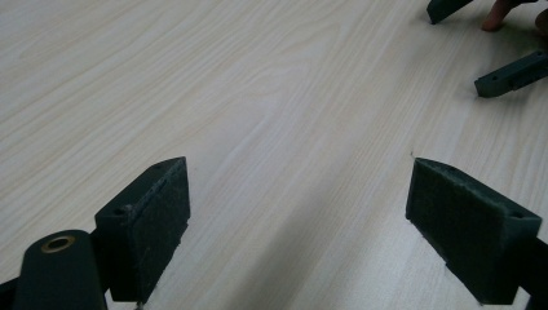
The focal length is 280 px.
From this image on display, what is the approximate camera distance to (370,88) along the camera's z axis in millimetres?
222

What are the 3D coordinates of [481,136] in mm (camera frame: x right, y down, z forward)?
(151, -14, 203)

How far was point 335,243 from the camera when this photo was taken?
0.525 feet

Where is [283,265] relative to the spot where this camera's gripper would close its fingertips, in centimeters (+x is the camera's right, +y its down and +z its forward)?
(-0.4, 5.3, 3.9)

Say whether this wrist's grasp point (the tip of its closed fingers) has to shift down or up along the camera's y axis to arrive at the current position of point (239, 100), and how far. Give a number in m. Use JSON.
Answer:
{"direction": "up", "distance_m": 0.049}

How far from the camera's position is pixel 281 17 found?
262 mm

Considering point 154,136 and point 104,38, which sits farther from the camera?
point 104,38

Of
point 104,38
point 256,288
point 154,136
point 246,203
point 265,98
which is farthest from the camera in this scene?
point 104,38

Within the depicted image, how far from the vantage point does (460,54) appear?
9.75 inches

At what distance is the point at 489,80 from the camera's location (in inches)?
7.91

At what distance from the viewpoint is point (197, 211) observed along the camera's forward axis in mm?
166

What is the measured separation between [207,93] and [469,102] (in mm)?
204

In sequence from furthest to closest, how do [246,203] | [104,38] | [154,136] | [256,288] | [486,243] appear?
[104,38], [154,136], [246,203], [256,288], [486,243]

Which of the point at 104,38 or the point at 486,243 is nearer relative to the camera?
the point at 486,243

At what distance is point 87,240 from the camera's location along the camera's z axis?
62 millimetres

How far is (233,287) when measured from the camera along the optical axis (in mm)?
147

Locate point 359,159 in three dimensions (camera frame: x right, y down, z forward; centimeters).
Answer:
(5.7, 0.3, 18.8)

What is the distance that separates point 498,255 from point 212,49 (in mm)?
229

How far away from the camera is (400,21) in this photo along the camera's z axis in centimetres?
26.9

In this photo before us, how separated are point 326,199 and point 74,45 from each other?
239 millimetres

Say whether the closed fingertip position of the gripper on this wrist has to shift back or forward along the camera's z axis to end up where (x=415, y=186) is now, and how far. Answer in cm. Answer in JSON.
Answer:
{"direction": "back", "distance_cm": 2.2}

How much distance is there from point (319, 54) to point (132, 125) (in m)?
0.158

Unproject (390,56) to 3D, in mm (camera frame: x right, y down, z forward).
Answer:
(101, -86, 242)

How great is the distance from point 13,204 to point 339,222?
19.2 cm

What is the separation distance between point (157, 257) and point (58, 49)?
0.240m

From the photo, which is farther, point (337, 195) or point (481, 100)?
point (481, 100)

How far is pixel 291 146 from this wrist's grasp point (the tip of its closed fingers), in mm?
78
